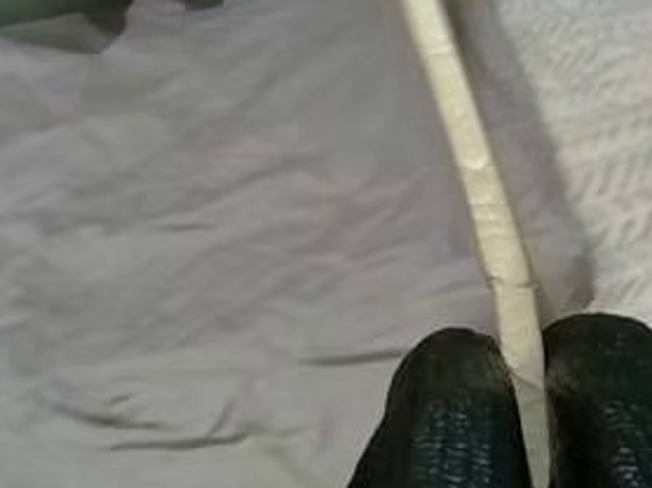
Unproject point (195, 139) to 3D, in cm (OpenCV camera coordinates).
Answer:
(-11.1, -9.0, 85.9)

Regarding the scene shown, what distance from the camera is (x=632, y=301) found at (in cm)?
54.3

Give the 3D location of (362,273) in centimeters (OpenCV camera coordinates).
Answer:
(2.5, 2.0, 61.6)

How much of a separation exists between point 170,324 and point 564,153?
0.31 meters

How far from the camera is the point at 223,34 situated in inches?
40.18

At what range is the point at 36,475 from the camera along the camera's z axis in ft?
1.67

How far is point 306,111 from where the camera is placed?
0.85m

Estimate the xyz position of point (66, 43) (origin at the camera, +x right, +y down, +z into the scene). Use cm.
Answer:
(-28.1, -22.0, 110.4)

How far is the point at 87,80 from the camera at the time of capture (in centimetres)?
101.4

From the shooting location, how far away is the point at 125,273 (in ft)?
2.35

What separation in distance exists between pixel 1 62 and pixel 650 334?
3.628ft

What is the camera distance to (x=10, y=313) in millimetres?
708

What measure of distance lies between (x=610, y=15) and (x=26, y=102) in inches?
22.98

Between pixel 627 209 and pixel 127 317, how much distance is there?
345mm

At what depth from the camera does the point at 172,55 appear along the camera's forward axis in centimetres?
101.5

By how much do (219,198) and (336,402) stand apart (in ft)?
0.99

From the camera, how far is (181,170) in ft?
2.70
